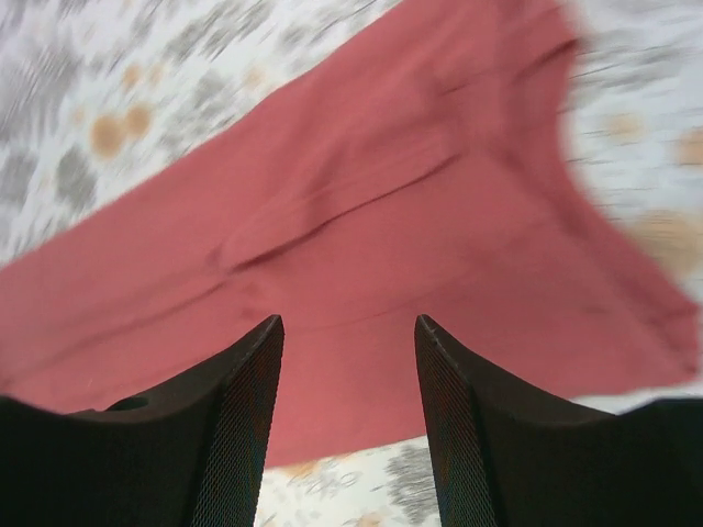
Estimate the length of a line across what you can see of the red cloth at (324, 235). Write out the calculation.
Physical size ≈ 26.7 cm
Endpoints: (292, 82), (369, 445)
Size in the image = √((369 - 292)² + (445 - 82)²) = 371 px
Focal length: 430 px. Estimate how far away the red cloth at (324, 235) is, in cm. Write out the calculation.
Distance from the camera = focal length · physical size / size in the image = 430 · 26.7 / 371 = 30.9 cm
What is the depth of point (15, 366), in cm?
46.7
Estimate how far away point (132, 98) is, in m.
0.37
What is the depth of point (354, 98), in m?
0.29
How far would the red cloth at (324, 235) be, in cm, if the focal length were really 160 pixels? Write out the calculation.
Distance from the camera = focal length · physical size / size in the image = 160 · 26.7 / 371 = 11.5 cm
